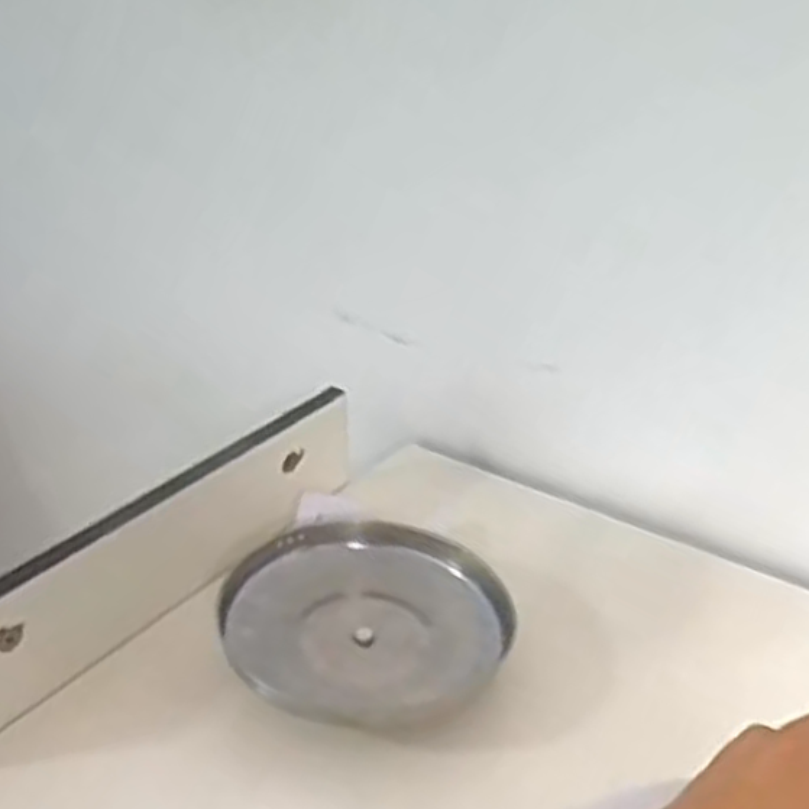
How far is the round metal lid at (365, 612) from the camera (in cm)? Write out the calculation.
Opposite edges: (218, 625), (516, 625)
Real span ≈ 19.9 cm
Span in pixels = 516 - 218 = 298 px
Focal length ≈ 1020 px
Distance = focal length · real span / span in pixels = 1020 · 19.9 / 298 = 68.1 cm
